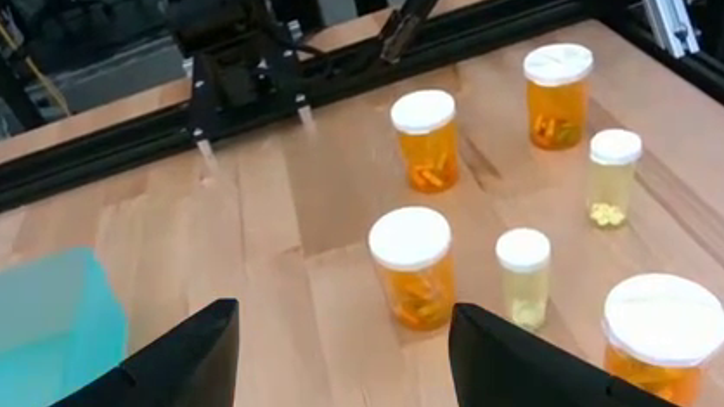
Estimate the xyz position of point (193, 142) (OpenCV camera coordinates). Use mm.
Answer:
(-175, -63, 567)

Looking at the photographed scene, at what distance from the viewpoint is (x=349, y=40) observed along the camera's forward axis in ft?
2.179

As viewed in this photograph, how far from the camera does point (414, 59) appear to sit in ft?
1.892

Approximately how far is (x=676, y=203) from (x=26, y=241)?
54.8 cm

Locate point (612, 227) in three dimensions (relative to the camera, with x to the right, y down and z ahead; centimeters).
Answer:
(16.0, 1.6, 38.4)

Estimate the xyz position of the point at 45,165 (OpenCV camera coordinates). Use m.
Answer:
(-0.352, -0.043, 0.589)

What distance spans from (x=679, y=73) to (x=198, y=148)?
430mm

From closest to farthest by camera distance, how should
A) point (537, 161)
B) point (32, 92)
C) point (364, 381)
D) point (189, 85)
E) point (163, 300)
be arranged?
point (364, 381), point (163, 300), point (537, 161), point (189, 85), point (32, 92)

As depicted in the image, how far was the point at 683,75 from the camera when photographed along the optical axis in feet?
1.616

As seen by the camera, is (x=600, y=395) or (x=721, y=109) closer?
(x=600, y=395)

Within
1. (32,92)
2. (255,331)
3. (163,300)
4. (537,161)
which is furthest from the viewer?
(32,92)

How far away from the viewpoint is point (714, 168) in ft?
1.333

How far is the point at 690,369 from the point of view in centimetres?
24.4

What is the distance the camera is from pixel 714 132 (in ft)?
1.421

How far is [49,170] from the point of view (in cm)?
58.0

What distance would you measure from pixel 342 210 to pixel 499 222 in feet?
0.397

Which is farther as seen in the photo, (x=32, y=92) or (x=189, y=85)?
(x=32, y=92)

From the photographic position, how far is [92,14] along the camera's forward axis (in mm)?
3461

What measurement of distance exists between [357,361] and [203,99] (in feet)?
1.175

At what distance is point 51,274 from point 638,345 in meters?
0.362

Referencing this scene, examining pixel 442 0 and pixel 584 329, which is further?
pixel 442 0

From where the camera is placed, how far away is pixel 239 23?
1.674 ft
